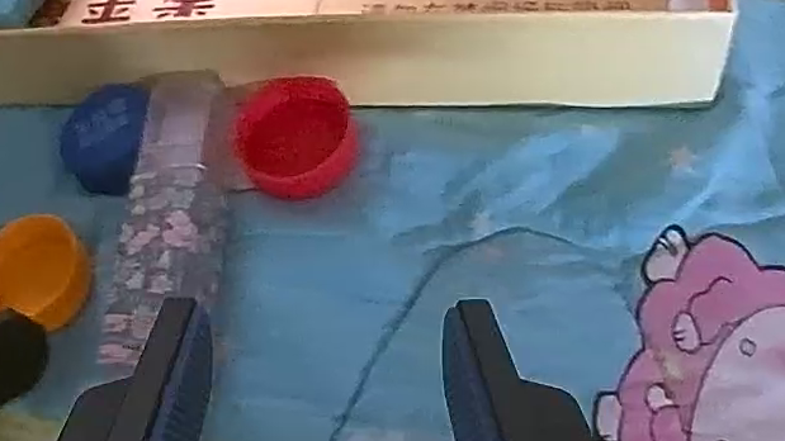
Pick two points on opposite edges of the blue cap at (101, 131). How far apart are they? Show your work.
Actual size ≈ 3.0 cm
Endpoints: (88, 190), (113, 85)
Apparent size = sqrt((113 - 88)^2 + (190 - 85)^2) = 108 px
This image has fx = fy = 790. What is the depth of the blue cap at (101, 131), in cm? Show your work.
Distance = focal length * actual size / apparent size = 790 * 3.0 / 108 = 21.9 cm
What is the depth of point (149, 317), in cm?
15.8
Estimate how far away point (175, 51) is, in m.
0.200
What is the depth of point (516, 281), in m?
0.166
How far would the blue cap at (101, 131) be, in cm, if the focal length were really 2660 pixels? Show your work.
Distance = focal length * actual size / apparent size = 2660 * 3.0 / 108 = 73.9 cm
